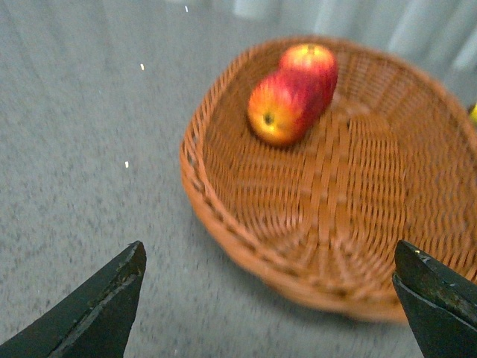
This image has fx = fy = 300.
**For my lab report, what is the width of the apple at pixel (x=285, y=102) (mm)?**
roughly 63 mm

